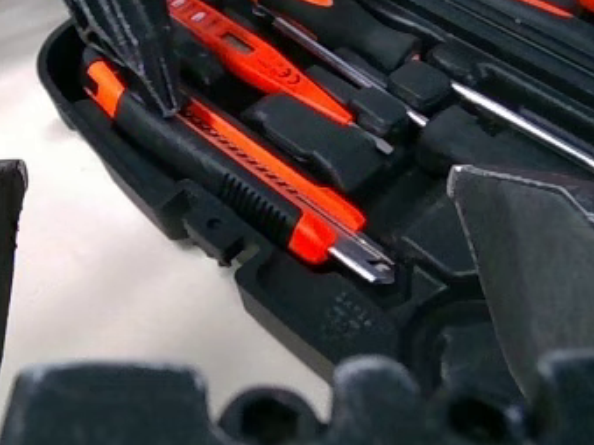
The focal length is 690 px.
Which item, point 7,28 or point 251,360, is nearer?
point 251,360

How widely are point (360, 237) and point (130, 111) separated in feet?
0.309

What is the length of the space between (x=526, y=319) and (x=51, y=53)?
0.747ft

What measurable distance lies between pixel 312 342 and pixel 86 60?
0.459 ft

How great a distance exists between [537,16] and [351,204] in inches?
4.28

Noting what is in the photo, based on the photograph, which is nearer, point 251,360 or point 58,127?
point 251,360

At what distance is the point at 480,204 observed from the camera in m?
0.099

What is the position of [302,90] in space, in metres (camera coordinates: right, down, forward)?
(0.002, -0.050, 0.262)

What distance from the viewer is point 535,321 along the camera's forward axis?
0.087m

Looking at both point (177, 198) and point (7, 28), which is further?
point (7, 28)

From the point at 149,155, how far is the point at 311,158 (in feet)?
0.193

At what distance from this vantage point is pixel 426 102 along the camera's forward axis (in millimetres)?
257

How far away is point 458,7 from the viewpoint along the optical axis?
0.911 feet

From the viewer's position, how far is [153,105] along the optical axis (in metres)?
0.247

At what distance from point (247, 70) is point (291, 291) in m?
0.095

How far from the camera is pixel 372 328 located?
21.5 cm

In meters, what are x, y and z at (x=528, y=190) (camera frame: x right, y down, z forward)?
(0.027, -0.004, 0.087)

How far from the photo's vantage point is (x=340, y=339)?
213 millimetres

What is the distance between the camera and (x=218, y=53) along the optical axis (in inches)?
10.81

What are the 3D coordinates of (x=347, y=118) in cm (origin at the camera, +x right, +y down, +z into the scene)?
(1.8, -3.8, 25.6)

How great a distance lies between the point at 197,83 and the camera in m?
0.271
